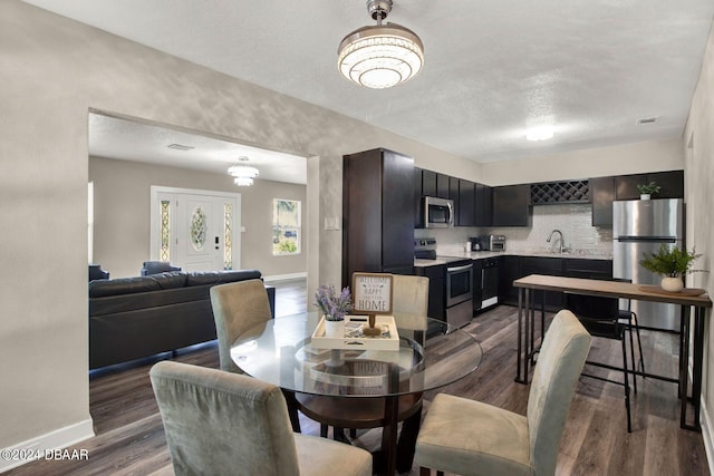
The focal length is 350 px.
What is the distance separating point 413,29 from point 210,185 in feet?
21.0

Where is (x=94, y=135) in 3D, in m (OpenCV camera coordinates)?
(-3.43, -1.34, 4.56)

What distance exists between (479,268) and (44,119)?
4.89 metres

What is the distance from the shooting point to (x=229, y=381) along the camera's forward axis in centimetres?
83

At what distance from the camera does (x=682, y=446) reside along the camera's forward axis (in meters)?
2.08

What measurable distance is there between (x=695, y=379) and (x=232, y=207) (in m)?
7.80

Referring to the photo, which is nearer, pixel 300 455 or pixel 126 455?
pixel 300 455

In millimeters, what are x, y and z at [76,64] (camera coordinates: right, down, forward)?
(-1715, -1064, 2135)

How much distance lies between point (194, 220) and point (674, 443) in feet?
25.1

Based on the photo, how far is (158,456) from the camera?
1997 mm

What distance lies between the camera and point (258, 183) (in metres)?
8.43

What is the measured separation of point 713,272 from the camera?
2119 mm

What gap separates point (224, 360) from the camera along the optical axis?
207 centimetres

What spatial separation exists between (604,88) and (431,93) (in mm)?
1498

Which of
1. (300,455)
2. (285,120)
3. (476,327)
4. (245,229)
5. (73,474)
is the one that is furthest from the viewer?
(245,229)

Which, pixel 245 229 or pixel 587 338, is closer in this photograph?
pixel 587 338

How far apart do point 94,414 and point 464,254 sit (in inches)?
198

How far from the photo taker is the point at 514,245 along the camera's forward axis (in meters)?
6.29

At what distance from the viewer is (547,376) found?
4.39ft

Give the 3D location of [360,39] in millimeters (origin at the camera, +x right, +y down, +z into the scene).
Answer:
(19, -978, 1721)

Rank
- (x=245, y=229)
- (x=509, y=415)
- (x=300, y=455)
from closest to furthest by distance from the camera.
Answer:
(x=300, y=455), (x=509, y=415), (x=245, y=229)

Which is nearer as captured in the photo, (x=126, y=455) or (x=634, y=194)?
(x=126, y=455)

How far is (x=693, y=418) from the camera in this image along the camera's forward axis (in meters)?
2.36
